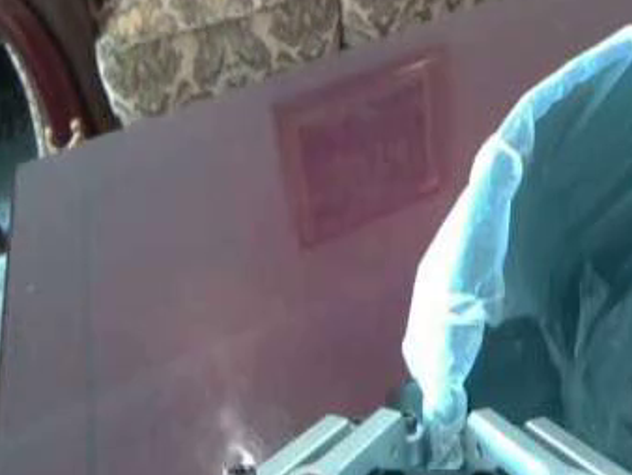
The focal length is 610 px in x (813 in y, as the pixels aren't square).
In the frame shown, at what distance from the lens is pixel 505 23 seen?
3.366ft

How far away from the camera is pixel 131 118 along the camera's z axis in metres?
1.381

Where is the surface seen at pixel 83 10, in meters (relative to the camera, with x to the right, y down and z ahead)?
(-0.485, -0.362, 1.339)

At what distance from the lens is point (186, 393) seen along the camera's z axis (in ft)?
2.216

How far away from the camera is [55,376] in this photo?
723 millimetres

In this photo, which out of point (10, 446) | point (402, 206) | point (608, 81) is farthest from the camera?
point (402, 206)

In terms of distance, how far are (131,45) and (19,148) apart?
2.413 feet

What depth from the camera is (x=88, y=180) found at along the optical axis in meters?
0.935

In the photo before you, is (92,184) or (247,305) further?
(92,184)

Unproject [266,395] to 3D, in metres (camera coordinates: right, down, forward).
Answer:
(-0.049, 0.123, 0.657)

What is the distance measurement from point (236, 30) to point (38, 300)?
2.296ft

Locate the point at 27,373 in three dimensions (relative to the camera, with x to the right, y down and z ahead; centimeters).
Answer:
(-32.0, 11.3, 73.4)

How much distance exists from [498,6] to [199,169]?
22.26 inches

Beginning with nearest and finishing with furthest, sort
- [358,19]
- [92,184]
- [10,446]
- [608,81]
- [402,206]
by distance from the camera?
1. [608,81]
2. [10,446]
3. [402,206]
4. [92,184]
5. [358,19]

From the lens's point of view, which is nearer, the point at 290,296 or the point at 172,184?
the point at 290,296

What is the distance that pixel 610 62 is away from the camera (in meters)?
0.209

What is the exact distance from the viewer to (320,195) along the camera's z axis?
832mm

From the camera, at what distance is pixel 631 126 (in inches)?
8.93

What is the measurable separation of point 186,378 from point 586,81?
0.558 metres

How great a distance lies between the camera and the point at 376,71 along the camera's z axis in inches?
39.15

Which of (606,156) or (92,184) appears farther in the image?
(92,184)

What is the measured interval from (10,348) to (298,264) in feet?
1.090

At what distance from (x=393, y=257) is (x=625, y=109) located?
1.723 ft
